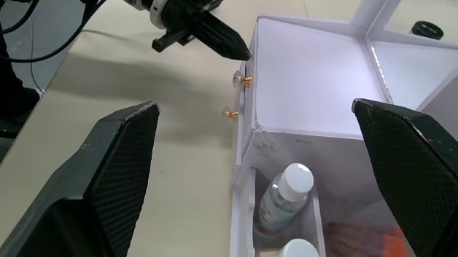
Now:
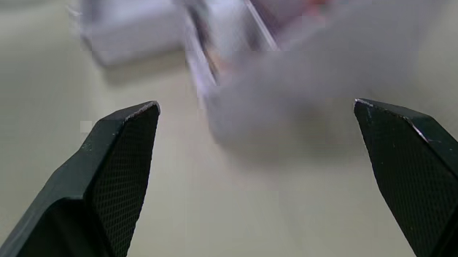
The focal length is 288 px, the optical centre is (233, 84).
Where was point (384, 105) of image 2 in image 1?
on the gripper
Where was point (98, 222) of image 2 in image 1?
on the gripper
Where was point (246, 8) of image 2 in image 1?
[311, 211]
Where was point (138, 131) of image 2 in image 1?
on the gripper
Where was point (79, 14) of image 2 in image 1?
hidden
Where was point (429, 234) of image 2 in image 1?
on the gripper
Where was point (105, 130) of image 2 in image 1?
on the gripper
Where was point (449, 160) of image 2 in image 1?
on the gripper
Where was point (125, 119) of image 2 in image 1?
on the gripper
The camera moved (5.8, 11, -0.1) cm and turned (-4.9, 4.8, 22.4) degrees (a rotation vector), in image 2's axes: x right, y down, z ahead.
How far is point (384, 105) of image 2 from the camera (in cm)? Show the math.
Match in image 1: it moves with the camera, so can't triangulate
Depth ≈ 9.0 cm
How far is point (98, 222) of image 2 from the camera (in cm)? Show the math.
Match in image 1: it moves with the camera, so can't triangulate
Depth ≈ 5.8 cm
